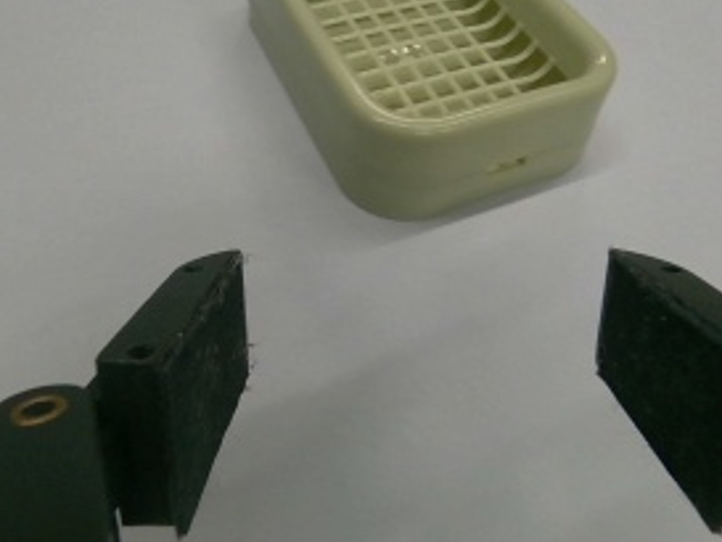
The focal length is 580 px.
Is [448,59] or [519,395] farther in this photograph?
[448,59]

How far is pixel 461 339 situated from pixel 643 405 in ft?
0.206

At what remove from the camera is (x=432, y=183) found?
15.8 centimetres

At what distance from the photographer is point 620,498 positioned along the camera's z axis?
12.8 cm

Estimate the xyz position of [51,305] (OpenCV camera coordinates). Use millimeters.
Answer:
(-78, 9, 145)

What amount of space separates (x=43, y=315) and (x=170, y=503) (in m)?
0.094

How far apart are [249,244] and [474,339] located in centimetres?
6.6

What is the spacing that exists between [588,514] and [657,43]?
188mm

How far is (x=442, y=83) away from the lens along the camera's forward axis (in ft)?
0.587

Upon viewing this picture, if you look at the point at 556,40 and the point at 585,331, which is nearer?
the point at 585,331

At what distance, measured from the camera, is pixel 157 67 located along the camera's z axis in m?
0.197

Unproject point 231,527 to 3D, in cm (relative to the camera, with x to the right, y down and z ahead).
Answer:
(-2.7, 5.3, 12.0)

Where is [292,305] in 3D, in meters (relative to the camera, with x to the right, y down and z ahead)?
(-0.018, 0.009, 0.150)

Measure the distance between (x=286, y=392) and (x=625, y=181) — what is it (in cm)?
12.6

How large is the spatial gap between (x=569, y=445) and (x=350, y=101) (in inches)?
3.96

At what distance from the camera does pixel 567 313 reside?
15.4 centimetres

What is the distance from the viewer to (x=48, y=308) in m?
0.145

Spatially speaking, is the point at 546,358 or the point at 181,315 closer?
the point at 181,315

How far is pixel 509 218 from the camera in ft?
0.561

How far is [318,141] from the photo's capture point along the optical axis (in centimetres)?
17.7

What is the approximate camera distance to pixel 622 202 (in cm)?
17.8

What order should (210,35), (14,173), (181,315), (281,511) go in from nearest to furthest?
(181,315) → (281,511) → (14,173) → (210,35)

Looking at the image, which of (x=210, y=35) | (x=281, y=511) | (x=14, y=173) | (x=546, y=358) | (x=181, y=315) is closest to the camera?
(x=181, y=315)
